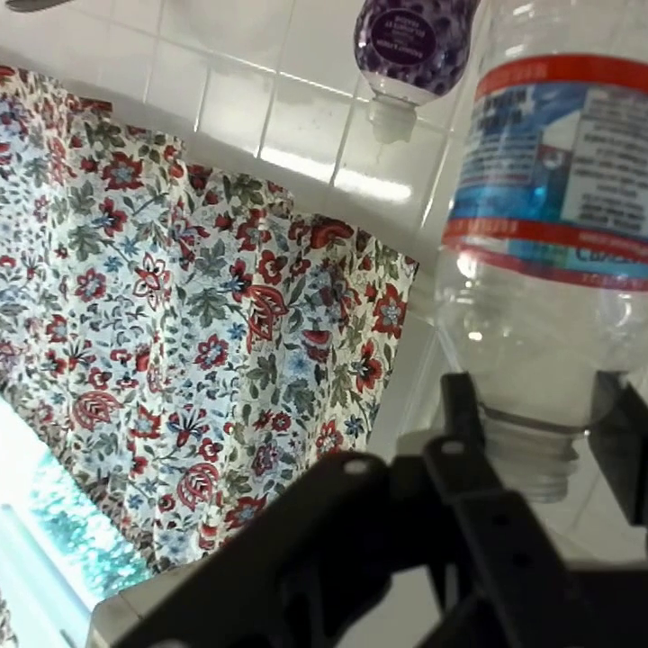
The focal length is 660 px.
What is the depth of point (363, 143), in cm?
59.2
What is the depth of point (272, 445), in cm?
62.1
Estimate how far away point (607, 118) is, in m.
0.132
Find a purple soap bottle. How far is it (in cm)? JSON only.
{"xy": [414, 32], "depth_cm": 36.5}
